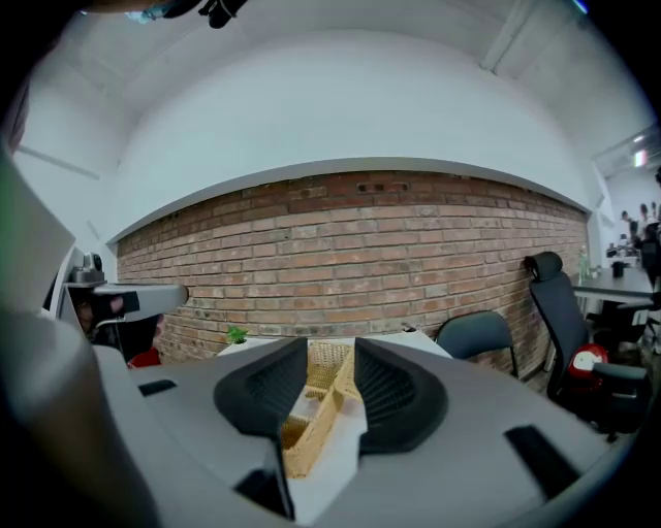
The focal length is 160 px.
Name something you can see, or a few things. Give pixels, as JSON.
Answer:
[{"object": "box", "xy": [316, 410]}]

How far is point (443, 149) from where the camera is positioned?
45.5cm

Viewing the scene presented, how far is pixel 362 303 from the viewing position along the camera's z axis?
0.599 m

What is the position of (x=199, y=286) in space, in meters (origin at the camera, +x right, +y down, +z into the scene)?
(-0.666, 0.125, 0.653)

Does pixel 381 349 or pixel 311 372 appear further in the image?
pixel 311 372

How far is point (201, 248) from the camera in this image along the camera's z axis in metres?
0.661

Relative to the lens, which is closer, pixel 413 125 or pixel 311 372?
pixel 311 372

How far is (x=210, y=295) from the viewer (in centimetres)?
64.6

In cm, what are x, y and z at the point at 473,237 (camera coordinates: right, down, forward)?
(66.6, -11.2, 57.3)

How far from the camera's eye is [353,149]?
18.87 inches

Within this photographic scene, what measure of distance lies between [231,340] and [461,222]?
107.0 centimetres

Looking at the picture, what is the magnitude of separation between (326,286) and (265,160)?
0.540 meters

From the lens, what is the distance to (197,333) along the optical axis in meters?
0.647

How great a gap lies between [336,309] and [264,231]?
0.447 meters

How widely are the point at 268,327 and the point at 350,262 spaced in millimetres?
450

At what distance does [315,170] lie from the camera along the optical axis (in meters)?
0.548

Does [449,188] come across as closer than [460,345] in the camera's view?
No

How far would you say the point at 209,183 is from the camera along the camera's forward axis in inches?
20.23
